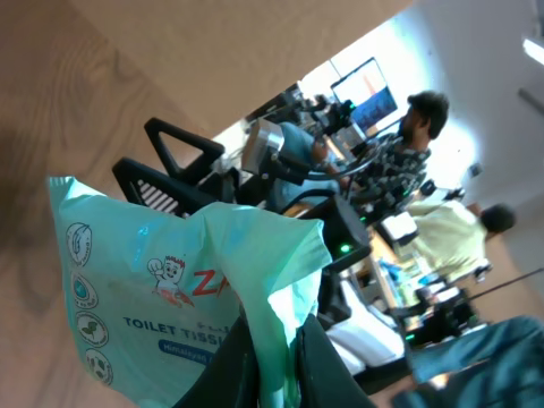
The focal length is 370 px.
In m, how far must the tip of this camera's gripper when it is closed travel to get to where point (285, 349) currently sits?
0.019

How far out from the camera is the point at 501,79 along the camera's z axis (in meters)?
3.771

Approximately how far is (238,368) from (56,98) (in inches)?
22.16

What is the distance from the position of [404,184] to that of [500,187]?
3.177 metres

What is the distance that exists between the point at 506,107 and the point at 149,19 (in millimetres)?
4229

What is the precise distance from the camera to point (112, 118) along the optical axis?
60.0 cm

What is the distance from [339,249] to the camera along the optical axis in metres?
0.335

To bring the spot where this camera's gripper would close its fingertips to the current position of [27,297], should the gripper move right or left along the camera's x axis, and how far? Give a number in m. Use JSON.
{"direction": "left", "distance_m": 0.231}

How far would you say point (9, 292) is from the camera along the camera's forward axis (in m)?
0.334

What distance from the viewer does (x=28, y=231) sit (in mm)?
379

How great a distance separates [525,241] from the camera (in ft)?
12.936

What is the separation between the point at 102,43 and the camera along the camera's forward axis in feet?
2.264

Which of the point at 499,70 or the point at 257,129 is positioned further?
the point at 499,70

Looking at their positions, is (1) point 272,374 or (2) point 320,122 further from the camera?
(2) point 320,122

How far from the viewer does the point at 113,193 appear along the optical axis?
517 millimetres

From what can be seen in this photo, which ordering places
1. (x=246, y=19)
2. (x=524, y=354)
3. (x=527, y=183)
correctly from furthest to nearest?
(x=527, y=183)
(x=524, y=354)
(x=246, y=19)

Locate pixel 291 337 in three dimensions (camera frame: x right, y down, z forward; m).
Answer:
(0.004, 0.028, 0.077)

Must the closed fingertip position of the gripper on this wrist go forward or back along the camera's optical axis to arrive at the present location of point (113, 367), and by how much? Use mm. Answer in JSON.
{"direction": "forward", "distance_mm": 39}

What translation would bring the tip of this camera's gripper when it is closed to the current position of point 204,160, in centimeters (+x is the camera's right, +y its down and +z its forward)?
(-6.7, -7.8, 28.0)

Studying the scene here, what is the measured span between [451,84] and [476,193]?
4.234ft

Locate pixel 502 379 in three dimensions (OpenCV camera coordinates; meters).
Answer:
(0.584, 0.444, 0.925)

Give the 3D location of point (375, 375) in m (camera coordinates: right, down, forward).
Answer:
(0.157, 0.260, 0.555)

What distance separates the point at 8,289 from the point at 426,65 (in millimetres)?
4160

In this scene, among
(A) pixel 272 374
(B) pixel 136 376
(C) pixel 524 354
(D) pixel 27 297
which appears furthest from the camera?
(C) pixel 524 354

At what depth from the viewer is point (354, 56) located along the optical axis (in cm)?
311.5

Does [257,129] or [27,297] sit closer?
[257,129]

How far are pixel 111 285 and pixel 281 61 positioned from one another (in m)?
0.740
